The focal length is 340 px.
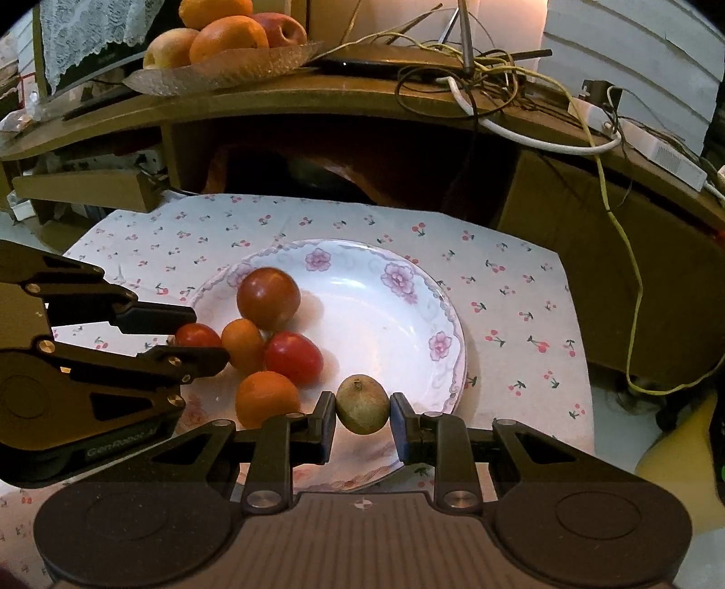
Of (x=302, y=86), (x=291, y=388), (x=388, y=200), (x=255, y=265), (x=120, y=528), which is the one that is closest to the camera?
(x=120, y=528)

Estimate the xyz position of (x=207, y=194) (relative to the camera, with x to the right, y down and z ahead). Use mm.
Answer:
(-195, -153, 361)

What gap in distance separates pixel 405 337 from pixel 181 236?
0.854ft

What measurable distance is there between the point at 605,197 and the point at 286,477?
324mm

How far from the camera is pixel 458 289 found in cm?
26.1

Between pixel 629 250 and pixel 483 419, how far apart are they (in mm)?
233

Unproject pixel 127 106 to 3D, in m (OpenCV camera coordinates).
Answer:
(-0.339, -0.302, 0.314)

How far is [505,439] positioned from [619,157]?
1.014 ft

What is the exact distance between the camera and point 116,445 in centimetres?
8.2

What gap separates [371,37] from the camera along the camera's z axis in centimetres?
38.2

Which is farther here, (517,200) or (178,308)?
(517,200)

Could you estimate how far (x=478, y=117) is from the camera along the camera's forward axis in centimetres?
22.7

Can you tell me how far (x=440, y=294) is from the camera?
0.208 metres

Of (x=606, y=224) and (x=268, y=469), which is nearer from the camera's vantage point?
(x=268, y=469)

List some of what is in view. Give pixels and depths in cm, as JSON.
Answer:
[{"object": "small brownish-green round fruit", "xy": [361, 404], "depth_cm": 13.2}, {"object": "smaller red tomato", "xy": [293, 357], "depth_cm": 18.3}, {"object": "small red tomato", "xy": [198, 335], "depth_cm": 17.0}, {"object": "large dark red tomato", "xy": [268, 298], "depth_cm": 19.9}, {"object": "white flowered plate", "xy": [375, 308], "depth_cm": 23.4}]

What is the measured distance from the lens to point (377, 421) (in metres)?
0.131

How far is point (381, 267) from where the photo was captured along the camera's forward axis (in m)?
0.237

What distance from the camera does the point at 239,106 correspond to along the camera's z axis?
0.263 m
